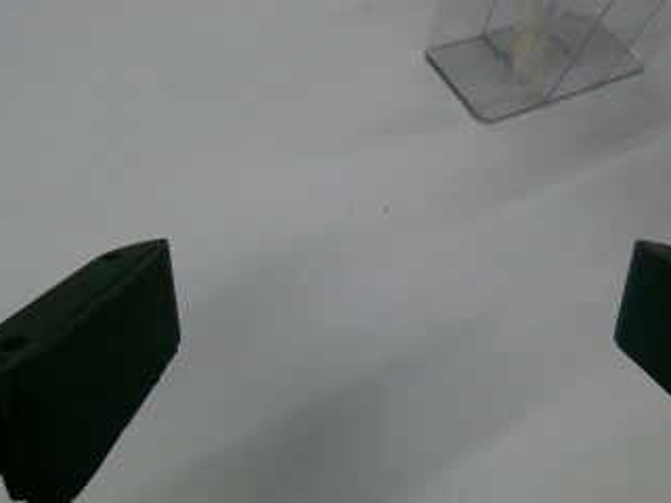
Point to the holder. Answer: 542,63
